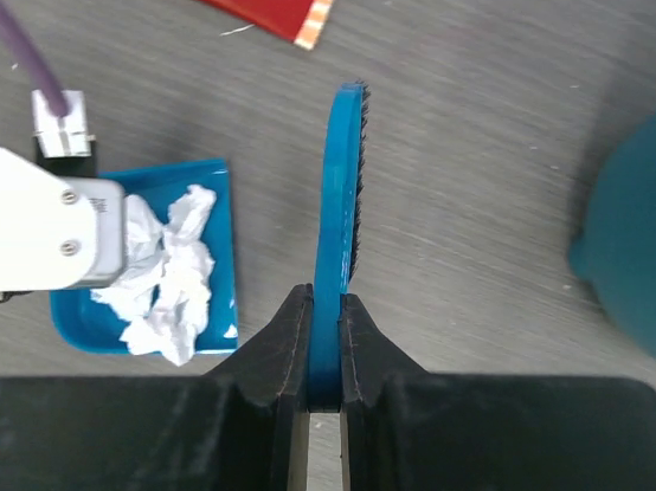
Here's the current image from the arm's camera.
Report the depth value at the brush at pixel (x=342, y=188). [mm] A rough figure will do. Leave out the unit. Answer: 138
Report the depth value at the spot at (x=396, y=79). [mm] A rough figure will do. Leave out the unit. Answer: 340
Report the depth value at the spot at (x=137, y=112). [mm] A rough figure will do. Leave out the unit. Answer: 331
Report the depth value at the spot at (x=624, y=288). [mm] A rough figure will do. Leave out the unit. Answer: 282
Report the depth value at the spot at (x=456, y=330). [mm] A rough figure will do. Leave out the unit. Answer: 340
